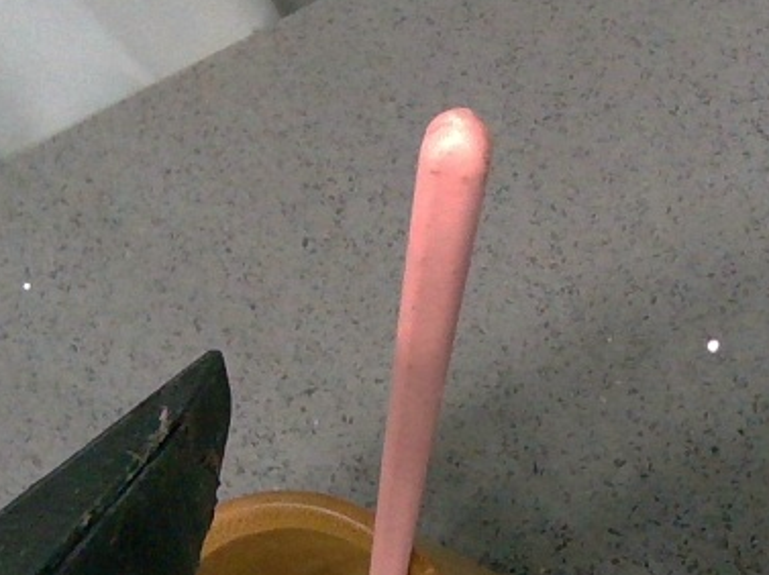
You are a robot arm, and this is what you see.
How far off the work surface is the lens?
279 mm

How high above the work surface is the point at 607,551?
0 mm

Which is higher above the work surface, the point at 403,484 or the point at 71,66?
The point at 403,484

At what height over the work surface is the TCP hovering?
182 mm

